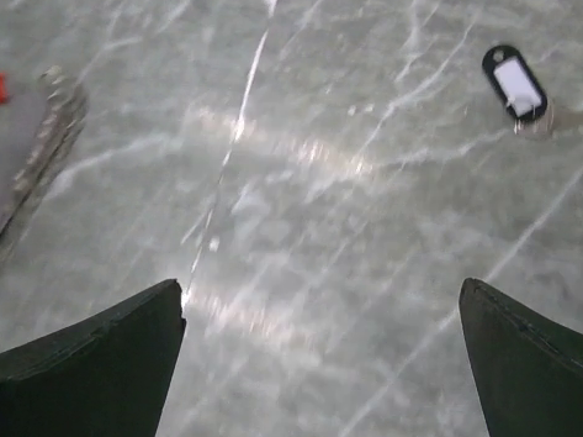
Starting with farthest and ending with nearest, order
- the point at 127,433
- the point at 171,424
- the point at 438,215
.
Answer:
1. the point at 171,424
2. the point at 438,215
3. the point at 127,433

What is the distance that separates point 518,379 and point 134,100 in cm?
30.5

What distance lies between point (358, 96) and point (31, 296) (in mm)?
269

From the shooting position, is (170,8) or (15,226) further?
(15,226)

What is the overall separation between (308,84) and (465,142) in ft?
0.332

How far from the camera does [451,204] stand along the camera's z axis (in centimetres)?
27.5

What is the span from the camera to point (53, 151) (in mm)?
355

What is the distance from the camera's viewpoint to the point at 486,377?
120mm

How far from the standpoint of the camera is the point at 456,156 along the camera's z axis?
274 millimetres

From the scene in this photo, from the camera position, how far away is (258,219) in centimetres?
31.0

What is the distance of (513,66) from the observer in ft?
0.863

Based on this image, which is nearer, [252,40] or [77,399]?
[77,399]

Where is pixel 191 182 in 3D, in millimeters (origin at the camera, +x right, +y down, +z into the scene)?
(-64, -24, 324)

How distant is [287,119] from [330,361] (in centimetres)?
15.2

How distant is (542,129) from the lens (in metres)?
0.260

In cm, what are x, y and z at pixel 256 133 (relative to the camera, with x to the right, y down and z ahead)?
(-2.1, -5.3, 31.1)

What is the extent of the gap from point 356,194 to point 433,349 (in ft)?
0.337

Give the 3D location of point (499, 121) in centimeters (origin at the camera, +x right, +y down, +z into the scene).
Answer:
(11.9, -5.5, 26.7)

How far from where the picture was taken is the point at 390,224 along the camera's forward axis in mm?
285

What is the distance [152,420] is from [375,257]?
0.184 metres

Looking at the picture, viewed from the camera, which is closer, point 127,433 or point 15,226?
point 127,433

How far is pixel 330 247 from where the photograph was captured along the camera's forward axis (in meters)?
0.296

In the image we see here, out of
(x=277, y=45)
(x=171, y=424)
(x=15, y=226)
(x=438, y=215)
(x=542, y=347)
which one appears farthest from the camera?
(x=15, y=226)
